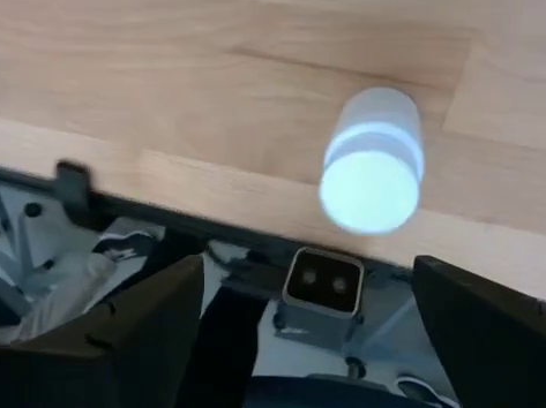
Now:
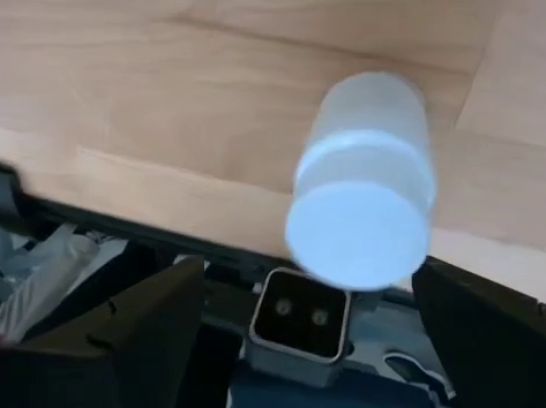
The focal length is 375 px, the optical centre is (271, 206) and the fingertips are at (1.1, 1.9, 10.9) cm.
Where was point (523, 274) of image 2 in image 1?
[506, 252]
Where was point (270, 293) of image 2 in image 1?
[298, 265]
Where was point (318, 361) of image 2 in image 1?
[338, 316]
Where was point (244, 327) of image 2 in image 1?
[277, 292]
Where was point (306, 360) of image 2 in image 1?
[329, 316]
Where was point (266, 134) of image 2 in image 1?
[298, 137]
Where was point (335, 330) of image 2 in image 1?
[352, 292]
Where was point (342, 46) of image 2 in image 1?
[356, 69]
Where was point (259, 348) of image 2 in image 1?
[290, 307]
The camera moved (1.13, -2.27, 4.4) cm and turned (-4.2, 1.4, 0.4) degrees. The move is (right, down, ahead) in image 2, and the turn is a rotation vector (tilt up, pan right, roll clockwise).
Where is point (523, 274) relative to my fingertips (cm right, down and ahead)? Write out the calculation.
Same point in image 1: (506, 252)
Lens distortion: small
Corrected for the turn = (506, 252) rotated by (4.2, -1.4, -0.4) degrees = (492, 222)
Shift in y = 222 − 274 = -52 px
Pixels from centre = 222 − 206 = 16 px
Depth = (focal length × move down − pixels from centre × move ahead) ÷ shift = (375 × (-2.27) − 16 × 4.4) ÷ (-52) = (-851.25 − 70.4) ÷ (-52) = -921.65 ÷ (-52) = 17.7 cm
Right of the camera ≈ 12.1 cm
Down from the camera ≈ 3.3 cm
Offset = (right, down, depth) − fingertips = (12.1, 3.3, 17.7) − (1.1, 1.9, 10.9) = (11.0, 1.4, 6.8) cm
Between the fingers? no
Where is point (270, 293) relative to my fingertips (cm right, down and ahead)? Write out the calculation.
Same point in image 1: (298, 265)
Lens distortion: small
Corrected for the turn = (298, 265) rotated by (4.2, -1.4, -0.4) degrees = (289, 237)
Shift in y = 237 − 293 = -56 px
Pixels from centre = 237 − 206 = 31 px
Depth = (focal length × move down − pixels from centre × move ahead) ÷ shift = (375 × (-2.27) − 31 × 4.4) ÷ (-56) = (-851.25 − 136.4) ÷ (-56) = -987.65 ÷ (-56) = 17.6 cm
Right of the camera = (x − centre x) × depth ÷ focal length = (270 − 271) × 17.6 ÷ 375 = 0.0 cm
Down from the camera = (y − centre y) × depth ÷ focal length = (293 − 206) × 17.6 ÷ 375 = 4.1 cm
Offset = (right, down, depth) − fingertips = (0.0, 4.1, 17.6) − (1.1, 1.9, 10.9) = (-1.1, 2.2, 6.7) cm
Between the fingers? no
